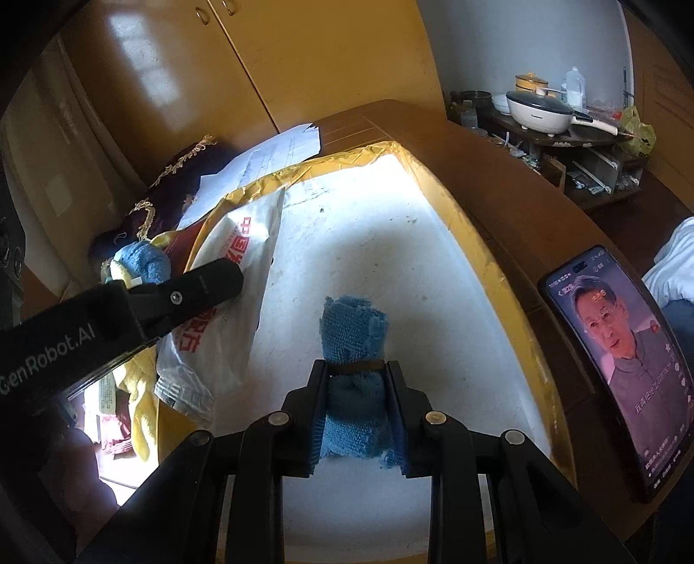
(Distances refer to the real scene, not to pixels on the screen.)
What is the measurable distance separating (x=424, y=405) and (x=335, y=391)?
39 millimetres

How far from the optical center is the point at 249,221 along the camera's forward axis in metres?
0.13

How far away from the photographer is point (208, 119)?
0.47 meters

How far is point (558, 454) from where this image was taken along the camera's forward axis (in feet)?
0.26

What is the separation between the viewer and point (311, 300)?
0.613 ft

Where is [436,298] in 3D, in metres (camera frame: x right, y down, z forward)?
(0.050, 0.000, 0.157)

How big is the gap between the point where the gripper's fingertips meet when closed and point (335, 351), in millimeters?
24

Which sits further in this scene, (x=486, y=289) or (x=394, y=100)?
(x=394, y=100)

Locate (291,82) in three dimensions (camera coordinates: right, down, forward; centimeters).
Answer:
(-14.1, -49.3, 44.8)

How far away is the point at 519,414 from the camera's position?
10.4 cm

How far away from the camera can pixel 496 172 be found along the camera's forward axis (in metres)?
0.22

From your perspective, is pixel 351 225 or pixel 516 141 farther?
pixel 516 141

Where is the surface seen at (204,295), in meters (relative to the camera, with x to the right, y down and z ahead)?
(-0.060, -0.001, 0.096)

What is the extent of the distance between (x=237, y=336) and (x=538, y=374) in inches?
5.14

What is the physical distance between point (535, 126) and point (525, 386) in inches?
40.60

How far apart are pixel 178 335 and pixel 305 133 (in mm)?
523

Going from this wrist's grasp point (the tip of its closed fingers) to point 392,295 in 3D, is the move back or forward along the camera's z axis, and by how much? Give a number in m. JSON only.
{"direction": "forward", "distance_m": 0.040}

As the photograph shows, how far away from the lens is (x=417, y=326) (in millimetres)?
151

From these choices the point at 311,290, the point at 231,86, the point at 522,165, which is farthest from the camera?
the point at 231,86

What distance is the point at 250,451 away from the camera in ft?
0.20

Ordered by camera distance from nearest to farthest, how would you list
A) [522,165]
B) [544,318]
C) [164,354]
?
[164,354] → [544,318] → [522,165]

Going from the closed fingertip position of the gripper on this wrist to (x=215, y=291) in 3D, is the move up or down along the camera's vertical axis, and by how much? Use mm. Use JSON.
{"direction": "up", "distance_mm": 40}

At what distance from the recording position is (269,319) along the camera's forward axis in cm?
18.7

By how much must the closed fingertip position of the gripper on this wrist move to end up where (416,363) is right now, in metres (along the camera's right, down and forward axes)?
(0.033, -0.002, 0.009)

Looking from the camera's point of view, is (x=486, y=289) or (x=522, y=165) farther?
(x=522, y=165)

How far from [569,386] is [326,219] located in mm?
227

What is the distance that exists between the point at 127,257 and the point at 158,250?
0.04m
